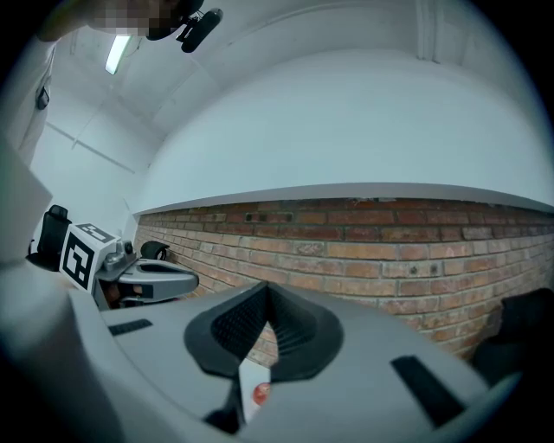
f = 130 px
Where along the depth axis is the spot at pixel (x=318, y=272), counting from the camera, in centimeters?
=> 39.3 cm
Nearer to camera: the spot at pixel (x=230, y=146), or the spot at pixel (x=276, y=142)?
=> the spot at pixel (x=276, y=142)
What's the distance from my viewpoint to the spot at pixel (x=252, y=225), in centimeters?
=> 54.3 cm
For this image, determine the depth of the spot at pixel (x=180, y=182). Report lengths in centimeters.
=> 69.2 cm
